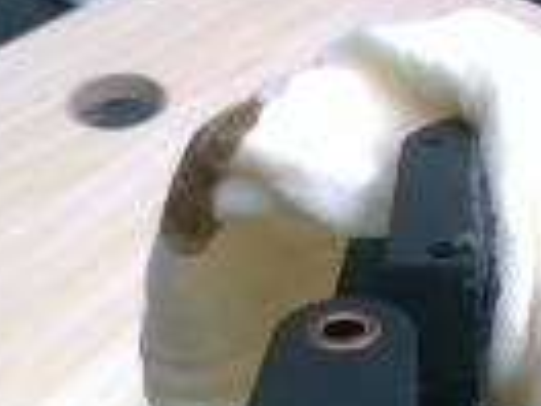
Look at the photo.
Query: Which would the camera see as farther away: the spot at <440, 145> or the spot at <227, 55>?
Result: The spot at <227, 55> is the farther one.
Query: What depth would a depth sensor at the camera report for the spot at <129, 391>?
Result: About 14.9 inches.
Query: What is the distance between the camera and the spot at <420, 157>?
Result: The camera is 3.9 inches from the spot at <420, 157>.
